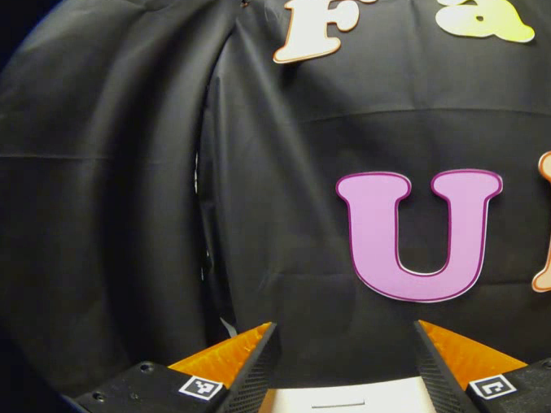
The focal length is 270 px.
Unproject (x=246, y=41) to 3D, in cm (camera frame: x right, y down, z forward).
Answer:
(-13.6, -58.1, 67.3)

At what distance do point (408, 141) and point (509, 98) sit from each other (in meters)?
0.262

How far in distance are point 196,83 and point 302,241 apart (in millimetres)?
501

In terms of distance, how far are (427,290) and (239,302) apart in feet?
1.359

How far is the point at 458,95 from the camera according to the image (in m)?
0.387

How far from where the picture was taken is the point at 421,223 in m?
0.449

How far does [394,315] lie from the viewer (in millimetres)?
472

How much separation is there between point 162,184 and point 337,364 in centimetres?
60.8

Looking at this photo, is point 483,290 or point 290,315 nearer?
point 483,290

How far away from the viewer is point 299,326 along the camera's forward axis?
0.542 meters

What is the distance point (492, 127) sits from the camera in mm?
352

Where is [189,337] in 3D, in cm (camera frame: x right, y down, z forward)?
(-20.8, 31.2, 47.9)

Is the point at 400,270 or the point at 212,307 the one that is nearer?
the point at 400,270

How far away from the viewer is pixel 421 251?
44.9cm

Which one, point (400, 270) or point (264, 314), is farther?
point (264, 314)

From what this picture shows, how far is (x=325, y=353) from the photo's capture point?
529 mm

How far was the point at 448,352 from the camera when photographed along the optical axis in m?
0.085

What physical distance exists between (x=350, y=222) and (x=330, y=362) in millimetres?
401

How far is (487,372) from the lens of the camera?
58 mm

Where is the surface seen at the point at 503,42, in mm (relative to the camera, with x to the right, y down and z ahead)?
(486, -456, 308)

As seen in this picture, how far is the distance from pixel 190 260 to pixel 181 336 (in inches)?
7.52
